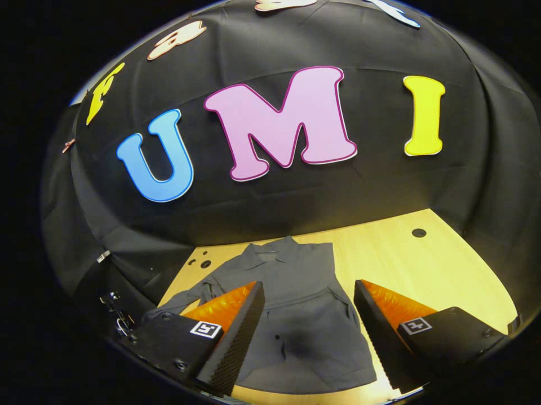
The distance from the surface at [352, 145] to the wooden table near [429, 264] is 446 mm.
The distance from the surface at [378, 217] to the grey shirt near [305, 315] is 480 mm.
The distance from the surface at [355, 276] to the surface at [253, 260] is 357 mm.
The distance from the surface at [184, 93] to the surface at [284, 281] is 679 mm.
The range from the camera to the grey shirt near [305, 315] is 352 mm.
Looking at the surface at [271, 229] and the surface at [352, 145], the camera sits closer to the surface at [352, 145].
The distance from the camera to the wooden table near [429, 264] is 328 mm.
